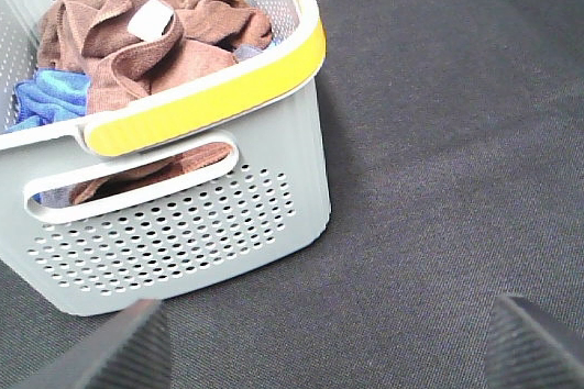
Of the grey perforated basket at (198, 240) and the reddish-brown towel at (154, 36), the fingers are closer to the grey perforated basket.
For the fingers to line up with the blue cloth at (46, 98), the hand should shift 23.7 centimetres to the left.
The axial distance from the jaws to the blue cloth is 37.4 centimetres.
